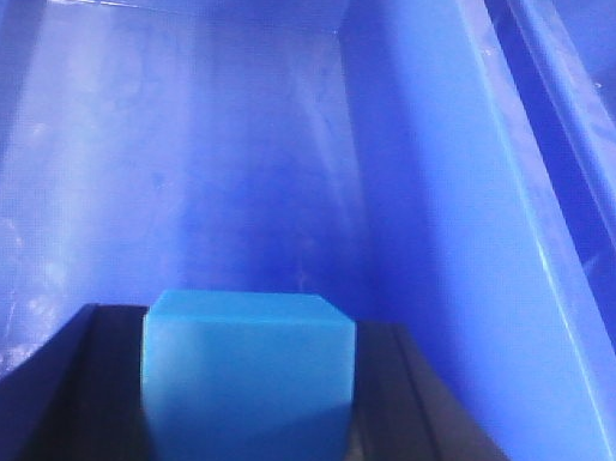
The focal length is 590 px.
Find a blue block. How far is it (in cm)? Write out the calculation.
Position in the image: (248, 375)
Edge pixels: (144, 407), (349, 414)
Size in the image = sqrt((349 - 144)^2 + (414 - 407)^2) = 205 px
Real size: about 3.0 cm
Depth = focal length * real size / size in the image = 590 * 3.0 / 205 = 8.6 cm
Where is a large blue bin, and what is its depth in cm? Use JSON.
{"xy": [96, 135], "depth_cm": 47.2}
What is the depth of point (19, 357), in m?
0.361
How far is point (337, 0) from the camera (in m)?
0.557
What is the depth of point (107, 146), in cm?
46.7
